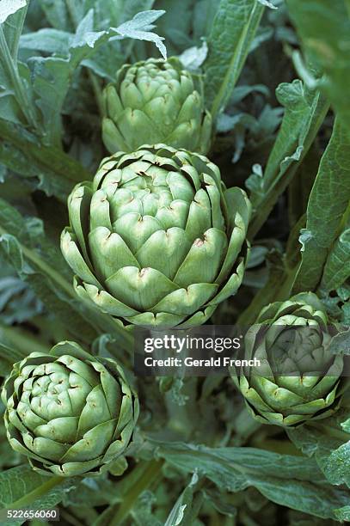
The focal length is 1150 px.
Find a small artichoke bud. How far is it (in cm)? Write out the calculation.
Location: (155, 108)
Opposite edges: (103, 104), (209, 113)
Size in pixels = sqrt((209 - 103)**2 + (113 - 104)**2) = 106 px
Actual size ~ 7.2 cm
Depth = focal length * actual size / size in pixels = 1150 * 7.2 / 106 = 78.1 cm
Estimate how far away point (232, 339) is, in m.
0.782
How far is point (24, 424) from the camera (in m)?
0.692
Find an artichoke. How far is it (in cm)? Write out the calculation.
Location: (157, 237)
Opposite edges: (70, 218), (245, 254)
Size in pixels = sqrt((245 - 70)**2 + (254 - 218)**2) = 179 px
Actual size ~ 10.7 cm
Depth = focal length * actual size / size in pixels = 1150 * 10.7 / 179 = 68.7 cm
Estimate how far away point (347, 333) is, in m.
0.701
